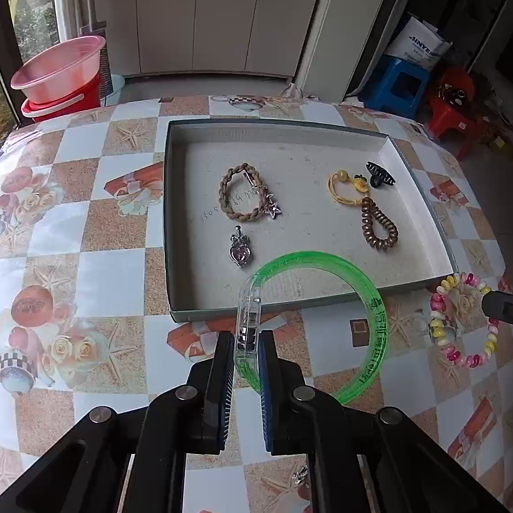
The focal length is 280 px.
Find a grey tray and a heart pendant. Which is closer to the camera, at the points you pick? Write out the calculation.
Grey tray: at (289, 306), depth ≈ 21.0 cm
Heart pendant: at (241, 251), depth ≈ 24.0 cm
Comparison: 21.0 < 24.0
Closer to the camera: grey tray
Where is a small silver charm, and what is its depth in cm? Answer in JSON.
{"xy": [300, 474], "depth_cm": 17.6}
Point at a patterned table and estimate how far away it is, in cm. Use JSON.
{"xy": [107, 275], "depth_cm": 22.5}
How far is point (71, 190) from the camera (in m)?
0.255
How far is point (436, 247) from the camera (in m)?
0.268
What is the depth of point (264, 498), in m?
0.164
